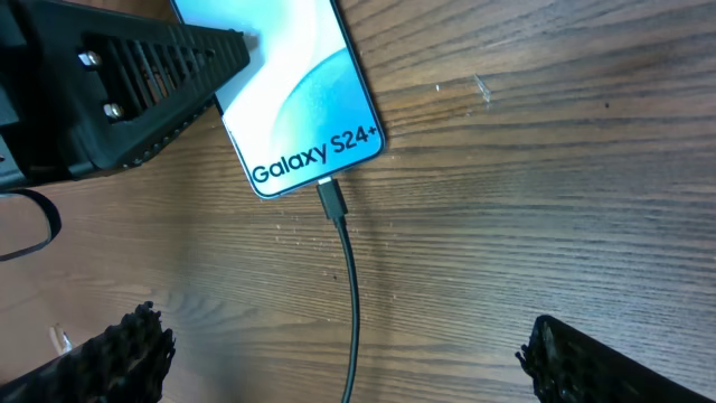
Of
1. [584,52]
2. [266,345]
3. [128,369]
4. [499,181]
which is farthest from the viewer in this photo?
[266,345]

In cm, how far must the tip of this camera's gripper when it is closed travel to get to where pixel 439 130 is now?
11.8

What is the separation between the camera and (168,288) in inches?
15.85

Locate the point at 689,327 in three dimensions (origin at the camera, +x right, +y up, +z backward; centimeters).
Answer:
(14.3, -5.5, -15.4)

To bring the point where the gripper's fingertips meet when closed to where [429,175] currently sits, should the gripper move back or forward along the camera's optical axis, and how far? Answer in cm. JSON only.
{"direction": "forward", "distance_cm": 9.7}

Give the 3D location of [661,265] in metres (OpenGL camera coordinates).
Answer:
(0.129, -0.028, -0.152)

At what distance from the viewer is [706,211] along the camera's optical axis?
13.8cm

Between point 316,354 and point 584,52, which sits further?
point 316,354

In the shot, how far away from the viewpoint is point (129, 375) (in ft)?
0.251

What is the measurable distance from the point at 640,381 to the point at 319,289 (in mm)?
224

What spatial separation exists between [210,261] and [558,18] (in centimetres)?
31.5

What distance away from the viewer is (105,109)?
0.147 meters

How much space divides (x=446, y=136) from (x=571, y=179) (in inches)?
2.29

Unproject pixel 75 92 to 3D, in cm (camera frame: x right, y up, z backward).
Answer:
(-10.8, 4.2, -13.9)

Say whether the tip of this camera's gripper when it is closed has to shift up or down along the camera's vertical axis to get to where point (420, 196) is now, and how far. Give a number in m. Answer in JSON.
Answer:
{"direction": "up", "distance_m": 0.037}

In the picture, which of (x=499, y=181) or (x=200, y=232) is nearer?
(x=499, y=181)

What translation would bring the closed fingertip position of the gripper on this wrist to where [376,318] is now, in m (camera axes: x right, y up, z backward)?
(0.015, -0.047, -0.155)

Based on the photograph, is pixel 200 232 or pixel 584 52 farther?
pixel 200 232

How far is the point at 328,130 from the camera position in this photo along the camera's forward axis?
0.198 meters

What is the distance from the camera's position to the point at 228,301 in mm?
345

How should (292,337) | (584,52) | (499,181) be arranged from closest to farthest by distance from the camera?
(584,52) → (499,181) → (292,337)

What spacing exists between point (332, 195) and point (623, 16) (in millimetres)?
150

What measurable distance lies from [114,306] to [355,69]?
52.4cm

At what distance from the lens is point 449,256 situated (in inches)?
7.99

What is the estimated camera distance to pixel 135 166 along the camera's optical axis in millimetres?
193

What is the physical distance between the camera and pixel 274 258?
28.4cm
